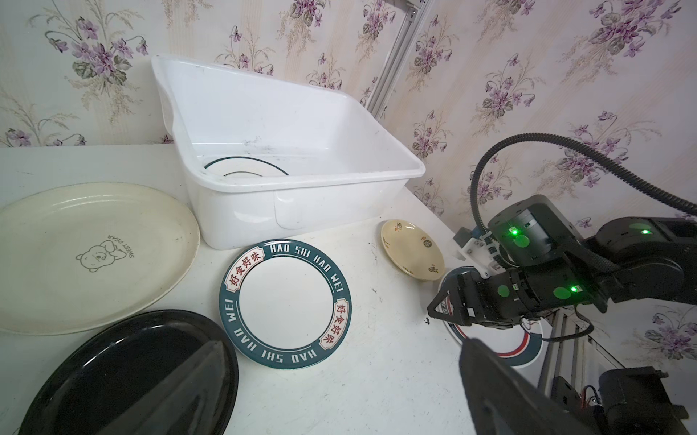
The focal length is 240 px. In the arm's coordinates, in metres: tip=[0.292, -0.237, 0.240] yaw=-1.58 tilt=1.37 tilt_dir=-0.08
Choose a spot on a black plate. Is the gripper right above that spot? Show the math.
Black plate: pixel (113, 376)
Where the gripper would land: below the image
Offset right in the image ≈ -0.144 m
Offset up in the image ≈ 0.048 m
Image right, in the arm's axes = (cos(yaw), sin(yaw)) = (cos(-1.58), sin(-1.58)) = (-0.009, -1.000)
Image up, in the arm's axes = (-sin(yaw), cos(yaw)) = (1.000, -0.009)
Move = offset right * image right + offset up * image up = -0.144 * (-0.009, -1.000) + 0.048 * (1.000, -0.009) = (0.049, 0.144) m
New position = tip + move = (0.292, -0.237) + (0.049, 0.144) = (0.341, -0.093) m
Length of the move = sqrt(0.049^2 + 0.144^2) = 0.152 m
Lined up (within 0.02 m)? 0.152 >= 0.02, so no
